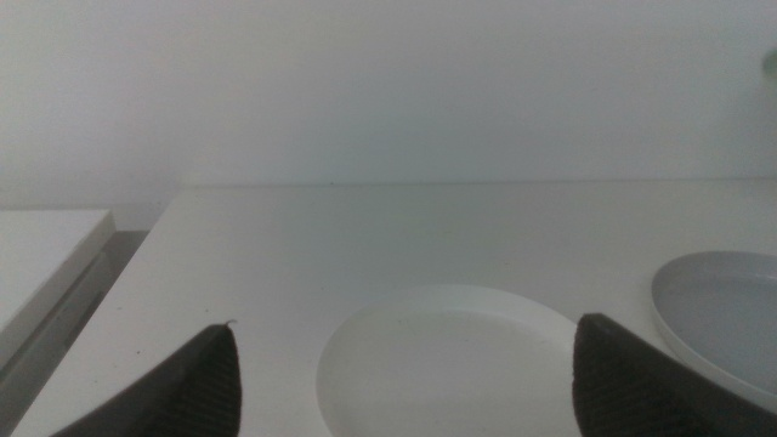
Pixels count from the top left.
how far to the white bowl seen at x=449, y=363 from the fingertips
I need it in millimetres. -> about 271 mm
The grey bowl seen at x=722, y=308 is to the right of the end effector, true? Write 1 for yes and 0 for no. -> 1
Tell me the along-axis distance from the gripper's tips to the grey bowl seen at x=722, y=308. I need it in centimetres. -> about 27.9 cm
